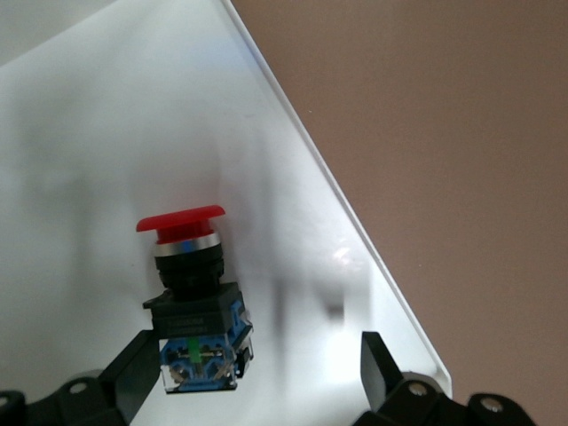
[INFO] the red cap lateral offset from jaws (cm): left 3
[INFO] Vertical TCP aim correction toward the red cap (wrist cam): up
